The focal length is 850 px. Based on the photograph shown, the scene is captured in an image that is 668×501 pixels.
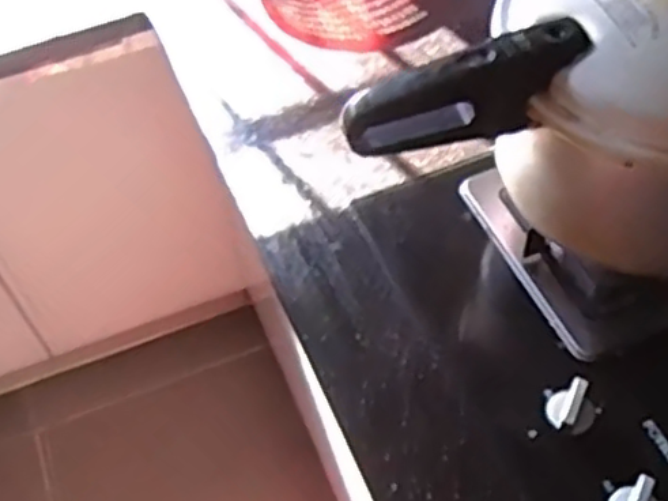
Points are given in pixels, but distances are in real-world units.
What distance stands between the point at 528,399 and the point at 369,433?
0.147 metres

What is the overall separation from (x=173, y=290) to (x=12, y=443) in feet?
1.457

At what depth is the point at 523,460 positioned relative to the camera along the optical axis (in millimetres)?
727

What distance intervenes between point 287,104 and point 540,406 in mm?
505

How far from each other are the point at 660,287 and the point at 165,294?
119.1 centimetres

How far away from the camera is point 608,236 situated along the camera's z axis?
2.315 feet

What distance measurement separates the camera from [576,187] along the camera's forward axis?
677 mm

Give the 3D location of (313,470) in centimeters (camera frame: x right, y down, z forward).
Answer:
(-3.7, 42.8, 164.2)

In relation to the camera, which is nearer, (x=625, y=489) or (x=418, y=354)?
(x=625, y=489)

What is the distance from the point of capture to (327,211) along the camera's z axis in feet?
3.024

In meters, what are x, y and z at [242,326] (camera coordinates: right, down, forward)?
(-0.186, 0.158, 1.765)

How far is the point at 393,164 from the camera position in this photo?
939mm

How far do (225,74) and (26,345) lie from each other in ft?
2.892

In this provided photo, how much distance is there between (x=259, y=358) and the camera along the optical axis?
171.7 cm

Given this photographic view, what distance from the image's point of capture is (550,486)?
2.340ft

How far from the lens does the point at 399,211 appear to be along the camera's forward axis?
0.901 metres

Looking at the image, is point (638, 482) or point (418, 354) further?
point (418, 354)

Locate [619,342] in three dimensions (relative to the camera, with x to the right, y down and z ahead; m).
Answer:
(0.267, 0.086, 0.781)

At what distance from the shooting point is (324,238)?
89.8 centimetres

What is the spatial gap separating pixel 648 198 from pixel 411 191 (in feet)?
1.031
